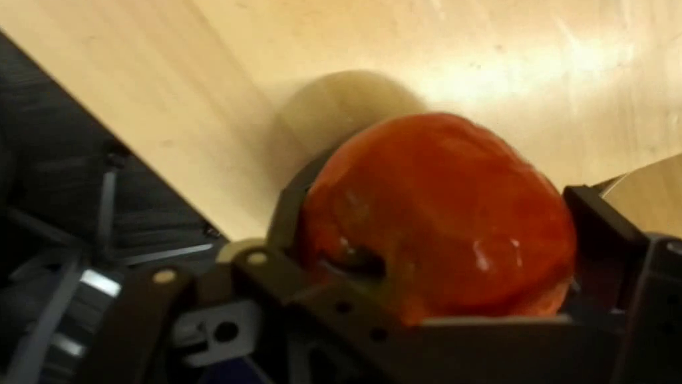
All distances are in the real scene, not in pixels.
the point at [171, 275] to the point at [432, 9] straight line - 27.5 centimetres.
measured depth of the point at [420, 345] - 7.8 centimetres.
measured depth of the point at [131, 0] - 32.4 centimetres.
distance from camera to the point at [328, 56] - 34.3 centimetres.
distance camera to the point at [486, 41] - 33.7 centimetres.
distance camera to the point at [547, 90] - 35.9 centimetres.
